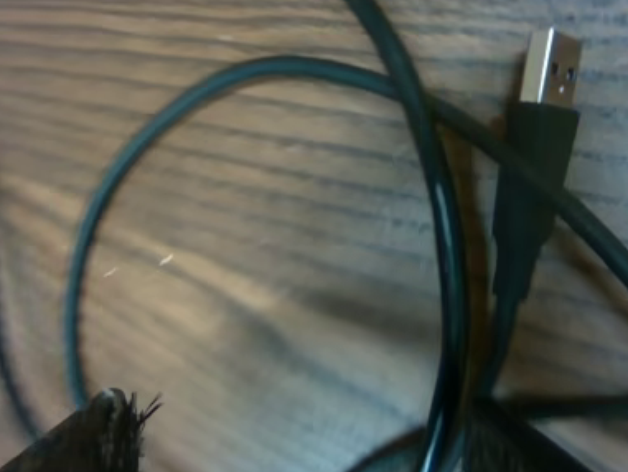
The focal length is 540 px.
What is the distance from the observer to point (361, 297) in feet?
0.402

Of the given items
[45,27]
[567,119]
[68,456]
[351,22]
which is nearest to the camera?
[68,456]

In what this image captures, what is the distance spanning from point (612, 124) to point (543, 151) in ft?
0.052

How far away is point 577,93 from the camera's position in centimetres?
10.4

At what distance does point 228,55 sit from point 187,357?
3.08 inches

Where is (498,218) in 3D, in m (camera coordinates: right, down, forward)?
(0.037, -0.004, 0.109)

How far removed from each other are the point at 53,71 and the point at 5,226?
5.0cm

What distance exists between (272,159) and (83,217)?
0.060m

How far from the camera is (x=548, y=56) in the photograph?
97 mm

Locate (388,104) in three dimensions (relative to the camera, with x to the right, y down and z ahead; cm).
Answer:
(1.6, -2.9, 11.7)

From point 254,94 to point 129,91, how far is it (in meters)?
0.038

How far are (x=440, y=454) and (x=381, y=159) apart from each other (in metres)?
0.066

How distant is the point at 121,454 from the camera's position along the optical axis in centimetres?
8.4

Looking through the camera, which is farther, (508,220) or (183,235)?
(183,235)

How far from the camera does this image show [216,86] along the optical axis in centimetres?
13.2

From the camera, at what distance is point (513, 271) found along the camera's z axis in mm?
106

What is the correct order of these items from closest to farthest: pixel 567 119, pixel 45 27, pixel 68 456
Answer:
pixel 68 456
pixel 567 119
pixel 45 27

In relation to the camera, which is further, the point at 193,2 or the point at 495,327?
the point at 193,2

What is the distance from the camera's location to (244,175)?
13.1 centimetres

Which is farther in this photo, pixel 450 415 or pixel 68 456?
pixel 450 415

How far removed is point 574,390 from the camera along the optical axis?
0.353 feet

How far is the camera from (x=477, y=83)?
11.0 centimetres

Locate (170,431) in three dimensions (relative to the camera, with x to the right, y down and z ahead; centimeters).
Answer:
(-3.9, 5.3, 14.5)
